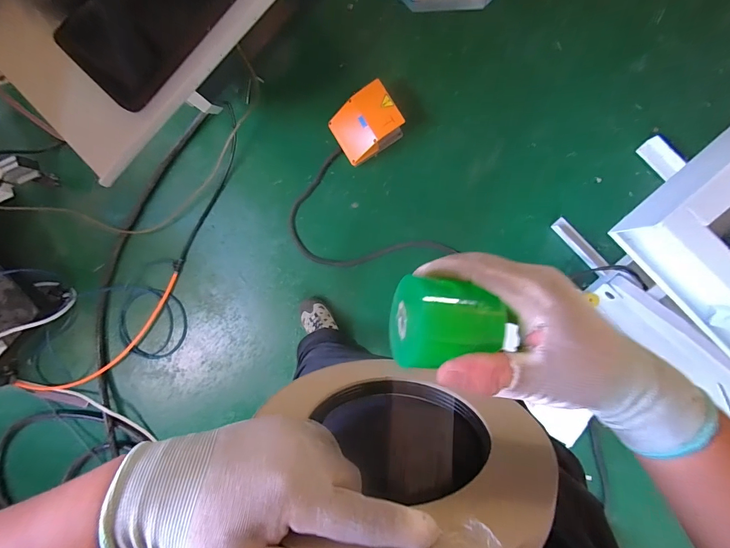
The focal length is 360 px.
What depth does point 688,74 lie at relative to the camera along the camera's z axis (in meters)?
1.259

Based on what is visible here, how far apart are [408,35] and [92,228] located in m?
1.486

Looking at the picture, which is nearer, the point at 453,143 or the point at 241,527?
the point at 241,527

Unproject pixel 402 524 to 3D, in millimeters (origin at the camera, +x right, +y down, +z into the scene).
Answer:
(21, 139, 199)

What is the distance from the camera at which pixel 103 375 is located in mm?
1445

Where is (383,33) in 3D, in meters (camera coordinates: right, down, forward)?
(0.069, -0.908, 1.356)

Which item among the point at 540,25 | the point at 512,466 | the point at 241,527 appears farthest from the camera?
the point at 540,25

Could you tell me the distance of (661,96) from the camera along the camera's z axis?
1282mm

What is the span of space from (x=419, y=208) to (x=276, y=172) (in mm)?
552

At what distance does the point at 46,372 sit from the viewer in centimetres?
148.3

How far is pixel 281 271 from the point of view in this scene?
4.516ft

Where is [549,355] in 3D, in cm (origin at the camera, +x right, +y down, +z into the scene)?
(10.8, 4.8, 20.9)

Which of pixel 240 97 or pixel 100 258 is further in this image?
pixel 100 258

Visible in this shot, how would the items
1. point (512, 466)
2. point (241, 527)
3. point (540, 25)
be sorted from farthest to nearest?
point (540, 25) > point (512, 466) > point (241, 527)

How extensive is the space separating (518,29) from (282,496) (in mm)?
1562

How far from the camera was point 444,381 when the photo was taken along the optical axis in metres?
0.215

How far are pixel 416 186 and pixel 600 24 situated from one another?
2.910ft

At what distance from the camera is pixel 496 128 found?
1342mm

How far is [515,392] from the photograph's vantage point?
20.7cm

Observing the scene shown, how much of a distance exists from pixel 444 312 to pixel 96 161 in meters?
0.270

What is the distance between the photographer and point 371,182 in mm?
1319

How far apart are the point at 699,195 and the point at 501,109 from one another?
990 millimetres
